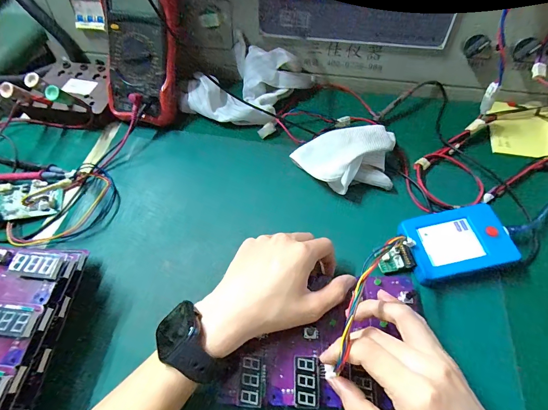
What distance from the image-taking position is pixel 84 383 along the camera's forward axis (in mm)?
292

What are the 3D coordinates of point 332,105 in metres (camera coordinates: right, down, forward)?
(0.092, -0.157, 0.483)

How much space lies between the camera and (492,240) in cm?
32.0

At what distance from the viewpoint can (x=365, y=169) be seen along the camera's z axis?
382mm

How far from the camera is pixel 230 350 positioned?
0.245 m

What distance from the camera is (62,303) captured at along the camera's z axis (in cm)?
30.0

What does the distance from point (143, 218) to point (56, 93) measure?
19.4cm

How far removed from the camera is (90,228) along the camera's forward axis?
0.378m

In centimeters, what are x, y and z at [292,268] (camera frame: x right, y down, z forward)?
(1.6, 5.5, 26.6)

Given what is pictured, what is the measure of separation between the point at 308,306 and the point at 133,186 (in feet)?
0.947

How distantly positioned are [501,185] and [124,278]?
46.1 cm

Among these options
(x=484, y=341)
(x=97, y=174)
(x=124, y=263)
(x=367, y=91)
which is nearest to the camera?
(x=484, y=341)

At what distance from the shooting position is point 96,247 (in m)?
0.365

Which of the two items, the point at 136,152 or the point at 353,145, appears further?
the point at 136,152

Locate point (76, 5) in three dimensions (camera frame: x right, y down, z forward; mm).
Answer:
(-316, -319, 490)

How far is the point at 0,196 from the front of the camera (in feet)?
1.286

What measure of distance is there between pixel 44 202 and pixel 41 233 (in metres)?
0.040

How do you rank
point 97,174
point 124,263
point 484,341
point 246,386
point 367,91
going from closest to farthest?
point 246,386 < point 484,341 < point 124,263 < point 97,174 < point 367,91

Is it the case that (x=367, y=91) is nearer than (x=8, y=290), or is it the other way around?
(x=8, y=290)

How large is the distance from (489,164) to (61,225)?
554 millimetres

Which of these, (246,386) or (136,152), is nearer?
(246,386)

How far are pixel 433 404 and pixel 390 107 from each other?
1.235 feet

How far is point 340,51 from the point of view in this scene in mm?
452
